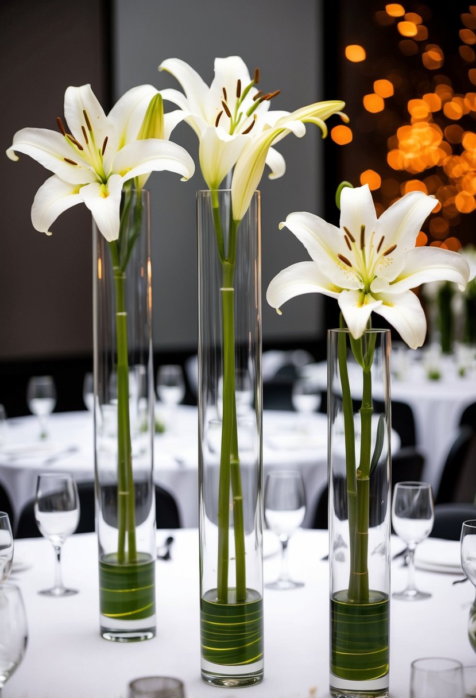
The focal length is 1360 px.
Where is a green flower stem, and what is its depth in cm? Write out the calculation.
Location: (229, 429)
Edges: (212, 192), (226, 603)
Apparent size = √((226 − 212)² + (603 − 192)²) = 411 px
True size ≈ 53.3 cm
Distance = focal length × true size / apparent size = 1360 × 53.3 / 411 = 176.4 cm
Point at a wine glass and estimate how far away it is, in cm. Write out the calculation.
Location: (57, 519)
Edges: (55, 474), (58, 595)
Apparent size = √((58 − 55)² + (595 − 474)²) = 121 px
True size ≈ 18.6 cm
Distance = focal length × true size / apparent size = 1360 × 18.6 / 121 = 209.1 cm
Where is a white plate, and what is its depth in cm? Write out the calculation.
Location: (439, 555)
Edges: (415, 552), (460, 559)
Apparent size = √((460 − 415)² + (559 − 552)²) = 46 px
True size ≈ 7.5 cm
Distance = focal length × true size / apparent size = 1360 × 7.5 / 46 = 221.7 cm
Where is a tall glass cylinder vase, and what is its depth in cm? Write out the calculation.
Location: (229, 442)
Edges: (225, 190), (232, 682)
Apparent size = √((232 − 225)² + (682 − 190)²) = 492 px
True size ≈ 64.0 cm
Distance = focal length × true size / apparent size = 1360 × 64.0 / 492 = 176.9 cm
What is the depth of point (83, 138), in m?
1.83
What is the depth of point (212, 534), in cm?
175.8
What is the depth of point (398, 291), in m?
1.64
